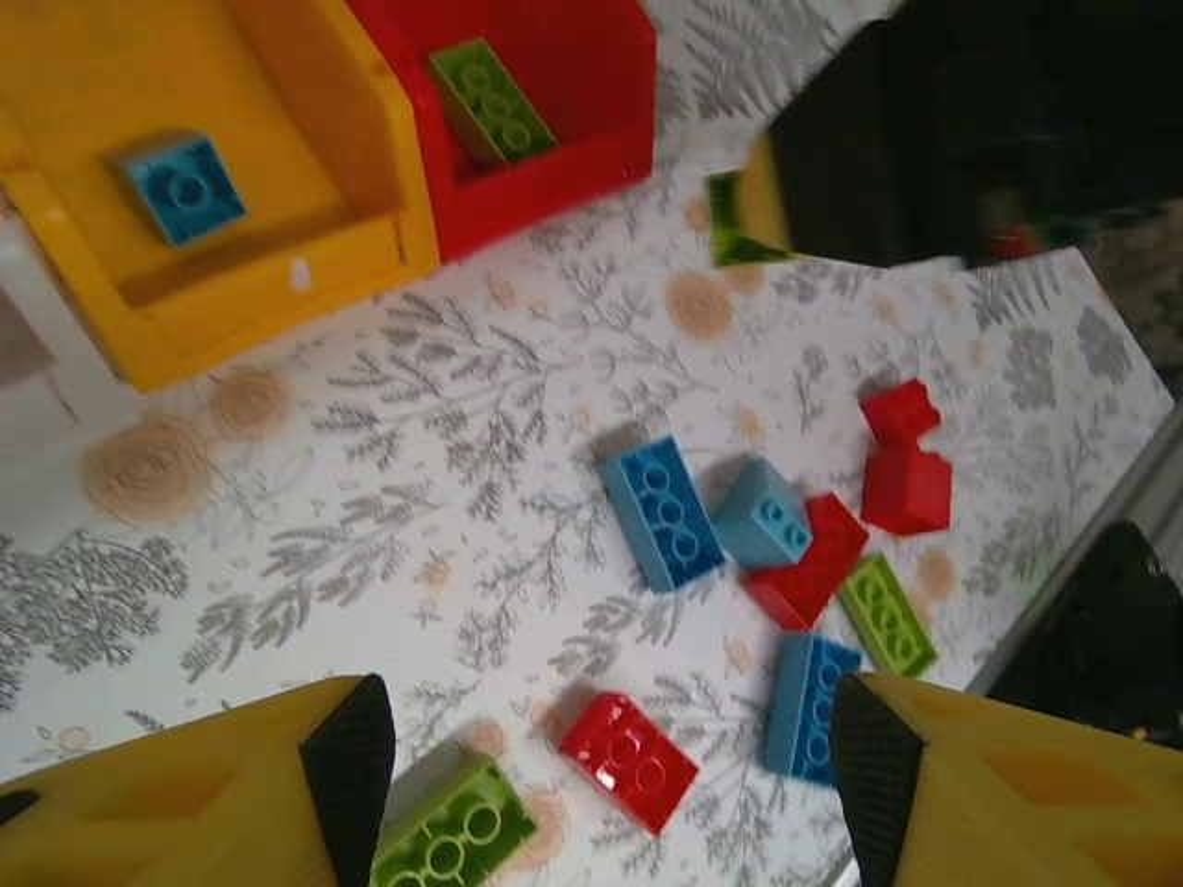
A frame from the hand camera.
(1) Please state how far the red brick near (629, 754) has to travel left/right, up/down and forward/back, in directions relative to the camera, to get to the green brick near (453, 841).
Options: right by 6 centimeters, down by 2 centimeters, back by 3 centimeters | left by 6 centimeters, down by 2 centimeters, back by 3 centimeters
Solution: left by 6 centimeters, down by 2 centimeters, back by 3 centimeters
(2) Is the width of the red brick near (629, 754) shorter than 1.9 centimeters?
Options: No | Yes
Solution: No
